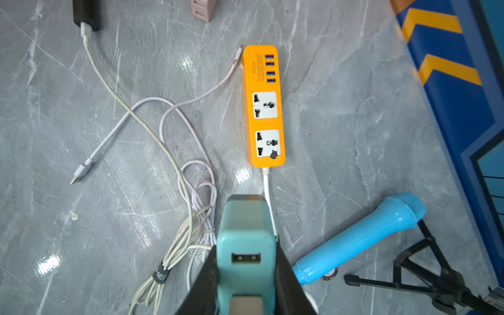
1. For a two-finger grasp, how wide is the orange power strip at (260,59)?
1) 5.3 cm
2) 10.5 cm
1)
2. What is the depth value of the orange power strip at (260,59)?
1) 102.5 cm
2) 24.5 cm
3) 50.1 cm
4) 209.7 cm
2)
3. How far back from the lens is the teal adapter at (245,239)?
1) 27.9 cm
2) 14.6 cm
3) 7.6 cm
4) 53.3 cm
3)
